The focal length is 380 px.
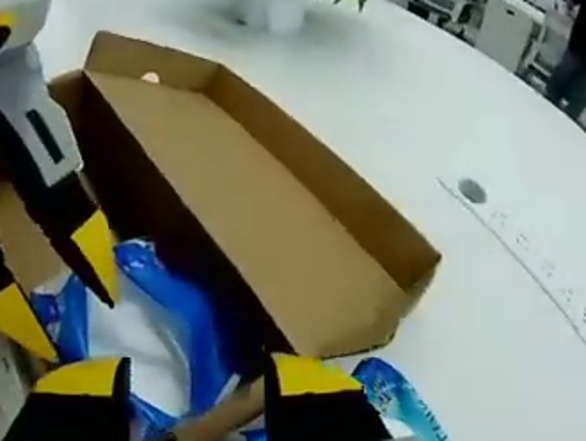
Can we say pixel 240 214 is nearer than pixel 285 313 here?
No

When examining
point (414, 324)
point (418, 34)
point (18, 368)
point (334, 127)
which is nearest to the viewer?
point (18, 368)

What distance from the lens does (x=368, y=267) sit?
27.9 centimetres

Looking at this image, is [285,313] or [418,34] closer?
[285,313]

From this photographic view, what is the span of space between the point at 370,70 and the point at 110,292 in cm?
53.7

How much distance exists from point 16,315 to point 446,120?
0.55 m

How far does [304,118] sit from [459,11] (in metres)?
2.96

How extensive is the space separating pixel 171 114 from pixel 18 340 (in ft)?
0.73

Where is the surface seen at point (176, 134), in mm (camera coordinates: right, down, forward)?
(-86, -65, 266)

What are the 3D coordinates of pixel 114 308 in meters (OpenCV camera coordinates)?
(-0.096, 0.050, 0.185)

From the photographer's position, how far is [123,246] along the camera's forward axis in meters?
0.21

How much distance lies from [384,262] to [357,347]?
152 mm

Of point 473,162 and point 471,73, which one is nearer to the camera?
point 473,162

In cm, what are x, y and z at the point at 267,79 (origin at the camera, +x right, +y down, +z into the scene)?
(-2.9, -19.0, 48.1)

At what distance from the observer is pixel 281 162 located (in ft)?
1.14

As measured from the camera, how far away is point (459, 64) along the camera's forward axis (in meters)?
0.70

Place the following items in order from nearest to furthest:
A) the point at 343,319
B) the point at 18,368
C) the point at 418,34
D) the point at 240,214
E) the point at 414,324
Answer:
the point at 18,368, the point at 343,319, the point at 240,214, the point at 414,324, the point at 418,34

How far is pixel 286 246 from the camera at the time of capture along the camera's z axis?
8.95 inches

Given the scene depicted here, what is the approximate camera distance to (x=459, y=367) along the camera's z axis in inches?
10.32

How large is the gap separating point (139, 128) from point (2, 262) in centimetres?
14.8

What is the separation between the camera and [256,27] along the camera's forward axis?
1.986ft

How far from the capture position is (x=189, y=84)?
36.8 centimetres

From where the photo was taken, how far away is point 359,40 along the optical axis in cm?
66.0
